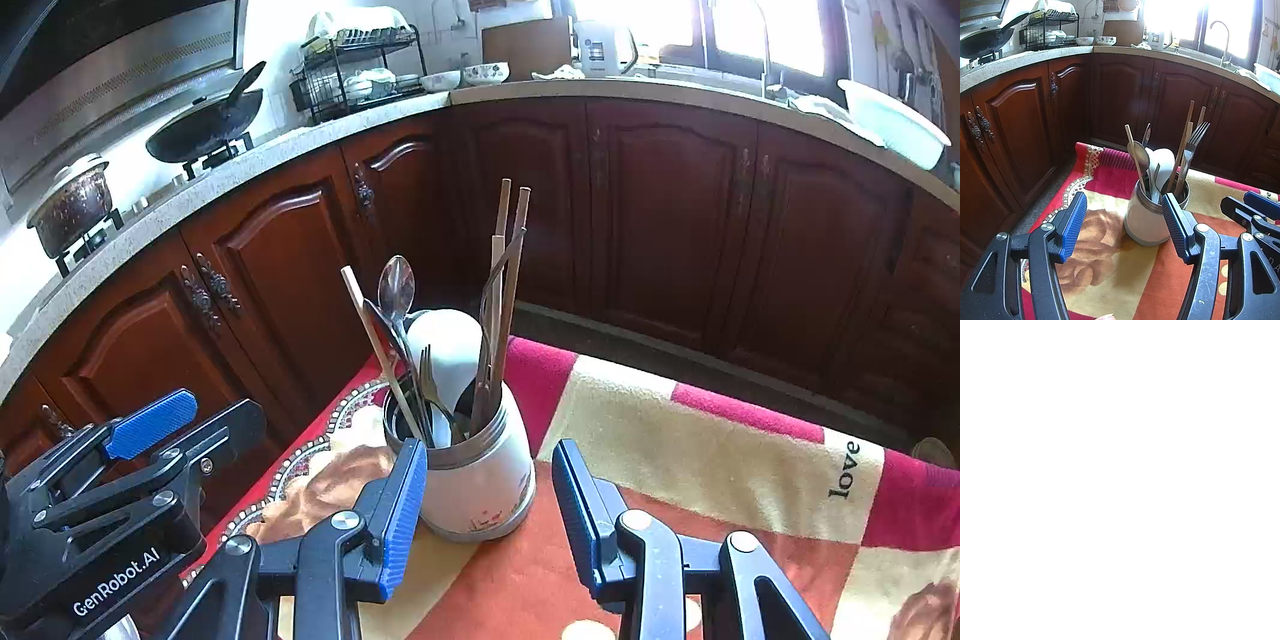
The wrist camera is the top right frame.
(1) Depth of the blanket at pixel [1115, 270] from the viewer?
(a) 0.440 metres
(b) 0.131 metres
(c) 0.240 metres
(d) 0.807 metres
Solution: c
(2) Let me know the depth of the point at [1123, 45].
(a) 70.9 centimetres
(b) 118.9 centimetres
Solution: b
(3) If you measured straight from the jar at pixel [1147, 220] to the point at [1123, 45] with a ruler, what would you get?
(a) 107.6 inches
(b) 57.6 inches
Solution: b
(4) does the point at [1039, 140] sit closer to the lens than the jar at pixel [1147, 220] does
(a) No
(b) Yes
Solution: a
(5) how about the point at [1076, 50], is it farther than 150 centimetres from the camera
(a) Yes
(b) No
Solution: b
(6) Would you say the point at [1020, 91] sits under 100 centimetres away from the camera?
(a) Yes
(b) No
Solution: a
